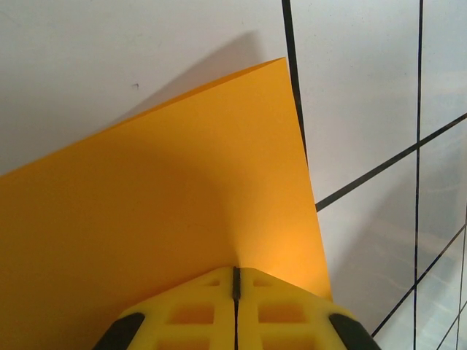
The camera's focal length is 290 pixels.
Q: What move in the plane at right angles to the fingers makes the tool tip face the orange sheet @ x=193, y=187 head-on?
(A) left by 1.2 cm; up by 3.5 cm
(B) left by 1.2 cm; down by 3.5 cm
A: A
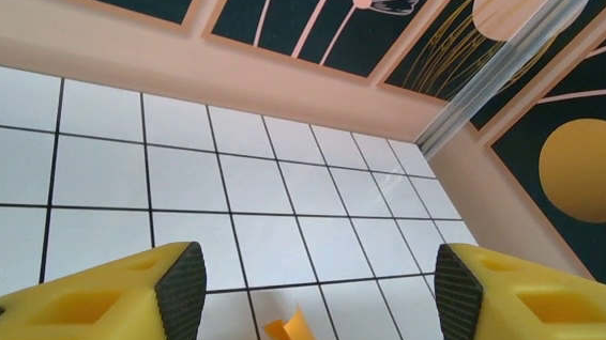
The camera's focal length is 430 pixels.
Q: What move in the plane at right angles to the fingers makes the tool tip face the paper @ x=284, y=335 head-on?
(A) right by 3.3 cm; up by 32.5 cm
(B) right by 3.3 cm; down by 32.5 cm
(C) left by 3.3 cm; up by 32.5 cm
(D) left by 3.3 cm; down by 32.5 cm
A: D
